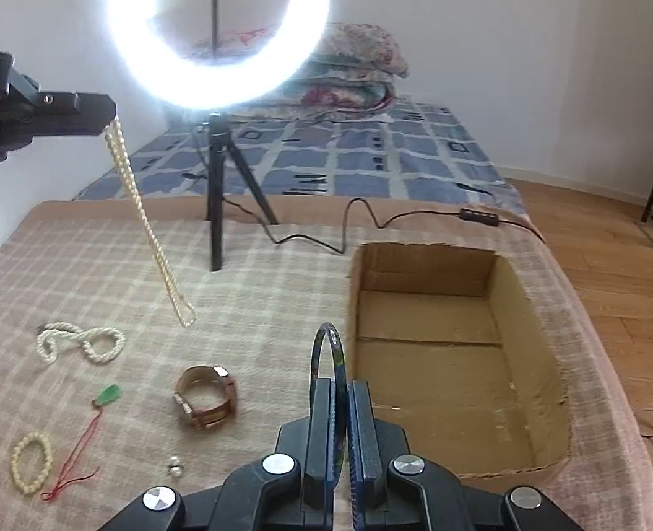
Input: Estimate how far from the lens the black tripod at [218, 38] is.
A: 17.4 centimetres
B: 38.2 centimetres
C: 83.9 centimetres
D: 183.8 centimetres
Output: B: 38.2 centimetres
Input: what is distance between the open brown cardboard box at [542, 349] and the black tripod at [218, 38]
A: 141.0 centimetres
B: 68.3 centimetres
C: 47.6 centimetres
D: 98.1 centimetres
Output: C: 47.6 centimetres
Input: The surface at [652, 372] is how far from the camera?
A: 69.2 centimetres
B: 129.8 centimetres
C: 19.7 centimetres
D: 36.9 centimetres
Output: A: 69.2 centimetres
